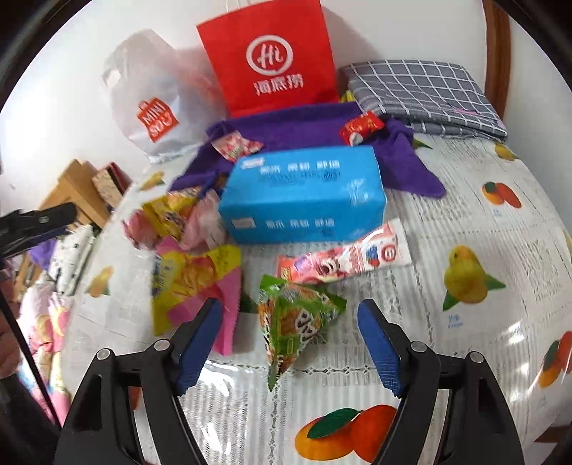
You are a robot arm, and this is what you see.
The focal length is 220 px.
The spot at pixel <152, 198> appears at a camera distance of 14.0 in.
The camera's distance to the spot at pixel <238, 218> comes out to 8.2 in.
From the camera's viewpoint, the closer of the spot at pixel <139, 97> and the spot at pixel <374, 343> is the spot at pixel <374, 343>.
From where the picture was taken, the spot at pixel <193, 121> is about 15.0 in away.
